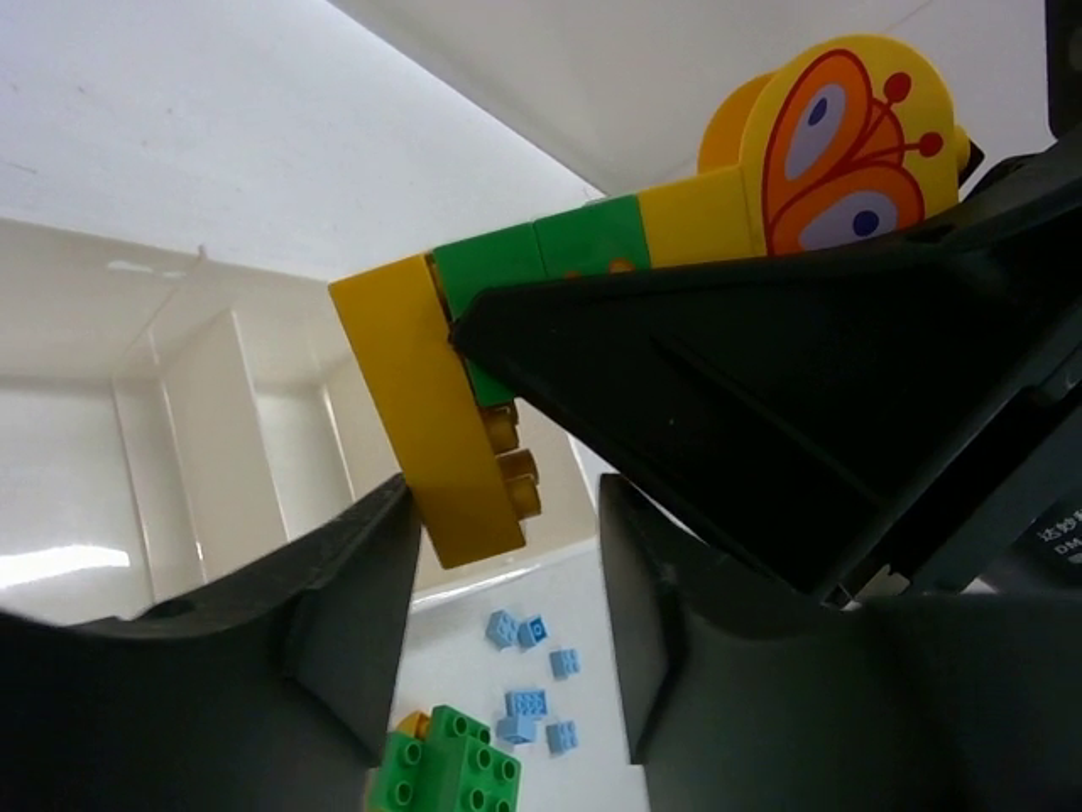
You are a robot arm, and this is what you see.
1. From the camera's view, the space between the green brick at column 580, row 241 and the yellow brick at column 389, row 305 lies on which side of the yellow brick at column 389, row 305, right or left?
Right.
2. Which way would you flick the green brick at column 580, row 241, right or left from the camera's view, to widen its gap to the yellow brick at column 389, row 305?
Right.
